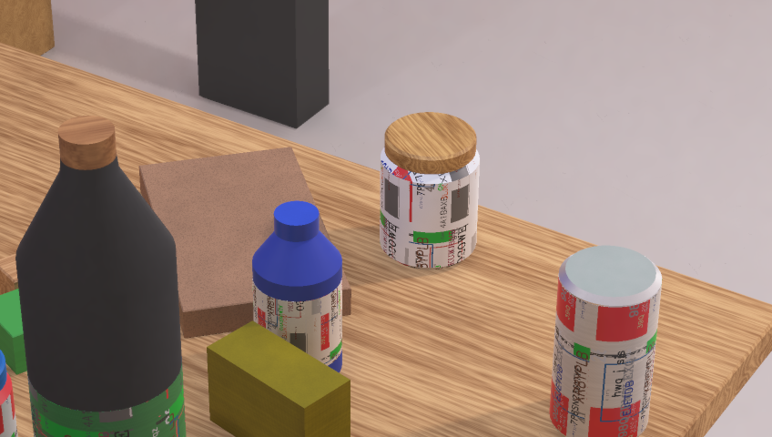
quick check: the bottle at (99, 300) or the point at (633, 252) closer to cam? Answer in JSON.
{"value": "bottle at (99, 300)"}
Depth to the jar at (429, 190), please. (Unit: m) Answer in JSON.
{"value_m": 1.52}
how far away is the block at (274, 388) from the camera in this shot
(Unit: m) Answer in JSON.
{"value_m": 1.35}
what is distance of the point at (330, 292) to the camera
(Unit: m) Answer in JSON.
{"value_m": 1.41}
I'm trying to tell which is farther from the camera, the point at (262, 192) or the point at (660, 110). Answer in JSON.
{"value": "point at (660, 110)"}
Quick one: the point at (201, 237) or the point at (191, 52), which is farther out from the camera? Answer in JSON.
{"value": "point at (191, 52)"}
Checking: how far is the point at (418, 188) from my camera right now? (Unit: m) Answer in JSON.
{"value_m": 1.52}
What is the true 3D distance from the point at (201, 237) to the bottle at (99, 300)? (Unit: m) Answer in JSON.
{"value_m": 0.42}
